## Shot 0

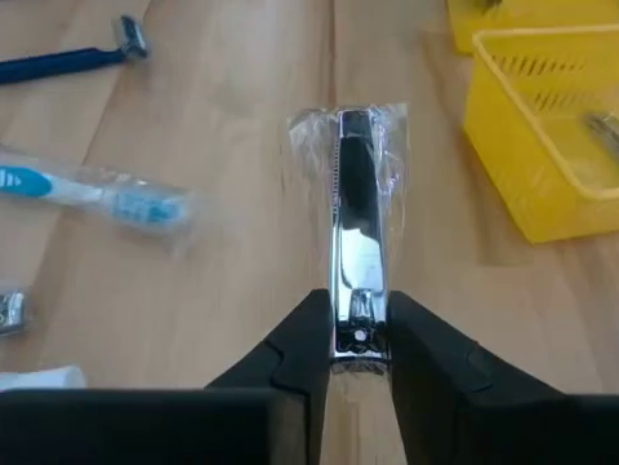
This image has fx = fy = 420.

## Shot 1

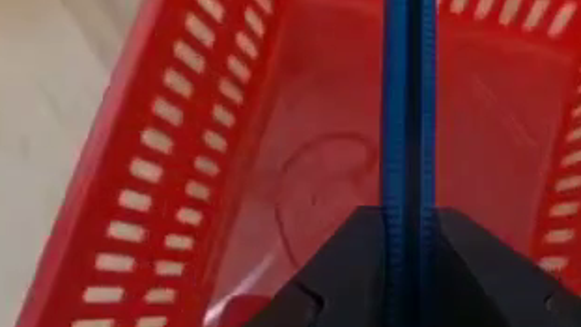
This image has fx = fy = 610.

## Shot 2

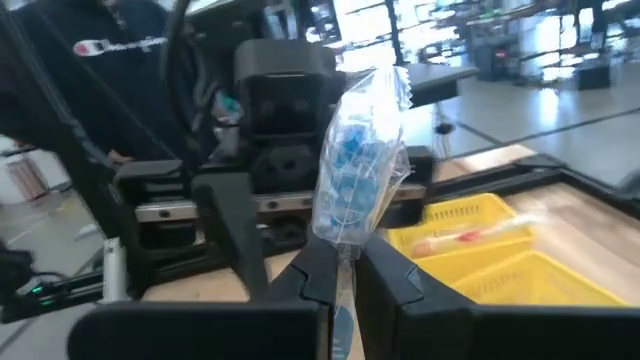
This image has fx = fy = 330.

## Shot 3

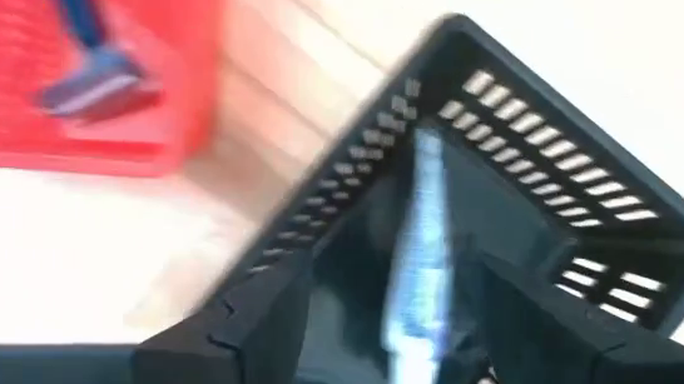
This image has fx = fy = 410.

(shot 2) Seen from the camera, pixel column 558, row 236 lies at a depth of 42.0 cm.
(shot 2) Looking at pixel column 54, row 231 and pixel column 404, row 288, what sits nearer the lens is pixel column 404, row 288.
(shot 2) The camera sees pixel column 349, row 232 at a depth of 8.5 cm.
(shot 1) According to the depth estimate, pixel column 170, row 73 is 14.9 cm from the camera.
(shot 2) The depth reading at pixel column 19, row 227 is 330.6 cm.
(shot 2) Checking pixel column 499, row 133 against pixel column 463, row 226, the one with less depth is pixel column 463, row 226.
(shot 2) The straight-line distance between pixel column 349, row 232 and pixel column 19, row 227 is 446.6 cm.
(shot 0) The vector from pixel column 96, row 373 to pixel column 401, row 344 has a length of 13.6 cm.
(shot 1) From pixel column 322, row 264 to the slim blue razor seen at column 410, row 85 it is 4.4 cm.
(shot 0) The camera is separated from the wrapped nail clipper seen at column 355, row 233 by 10.9 cm.
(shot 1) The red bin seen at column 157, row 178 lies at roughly 15.4 cm from the camera.
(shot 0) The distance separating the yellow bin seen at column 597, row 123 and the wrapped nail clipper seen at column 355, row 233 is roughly 24.1 cm.
